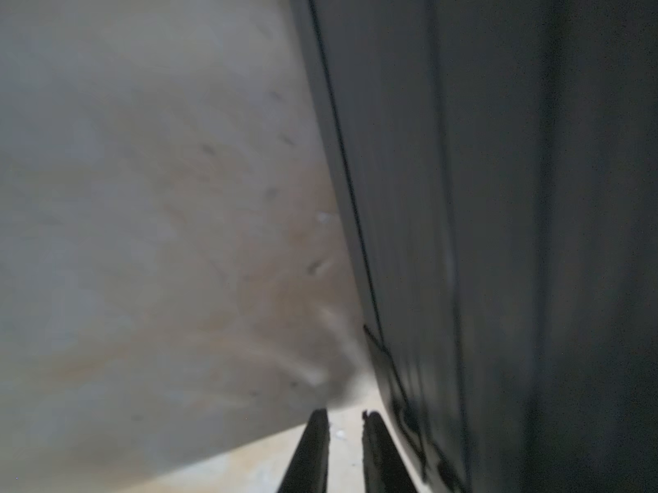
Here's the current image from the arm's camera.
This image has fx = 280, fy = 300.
Operator: How far does the surface at x=374, y=325 lie from the point of view of this shot? Reply in plain English.
Robot: The surface at x=374, y=325 is at a depth of 9.0 centimetres.
Operator: From where the camera is, is the surface at x=323, y=335 the more distant one compared to the surface at x=155, y=257? Yes or no?
Robot: yes
Operator: So how far away from us is the surface at x=17, y=28 in this picture? Reply in plain English.
Robot: The range from the camera to the surface at x=17, y=28 is 4.8 centimetres.
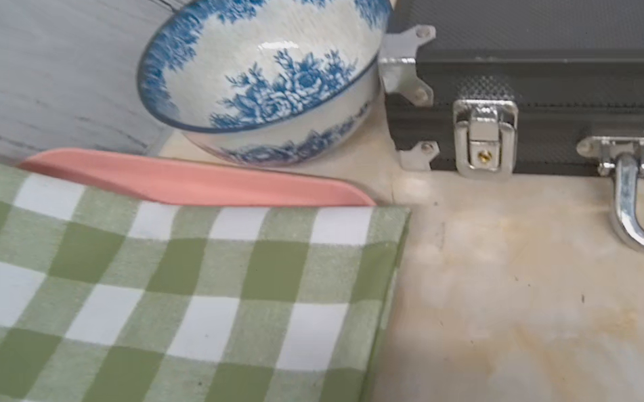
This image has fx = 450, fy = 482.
Operator: How far does the surface at x=116, y=140 lie from the point of view of this shot? Reply in plain English.
Robot: The surface at x=116, y=140 is at a depth of 34.5 centimetres.
Operator: From where the camera is, is the surface at x=86, y=184 the more distant one compared to the surface at x=563, y=106? Yes or no?
Robot: yes
Operator: So how far away from us is the surface at x=28, y=15 in this picture? Reply in plain English.
Robot: The range from the camera to the surface at x=28, y=15 is 29.3 centimetres.
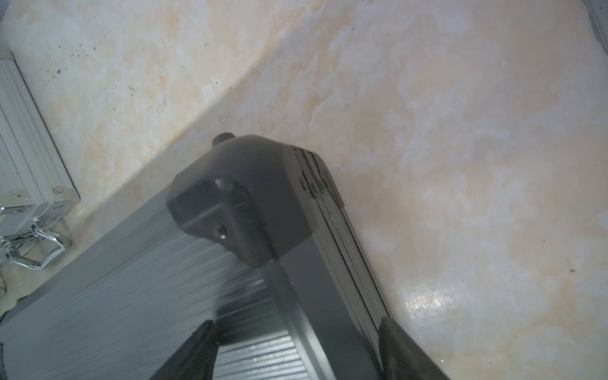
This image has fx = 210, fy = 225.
Operator: How far does the surface at x=81, y=306 lie from the point of view of this shot? Reply in plain English.
Robot: The surface at x=81, y=306 is at a depth of 13.6 centimetres.
Operator: From where the camera is, is the surface at x=184, y=178 the more distant one compared to the surface at x=243, y=116? Yes or no?
Robot: no
Operator: So how far away from us is the surface at x=502, y=137 in this picture? Reply in plain English.
Robot: The range from the camera to the surface at x=502, y=137 is 12.9 centimetres.
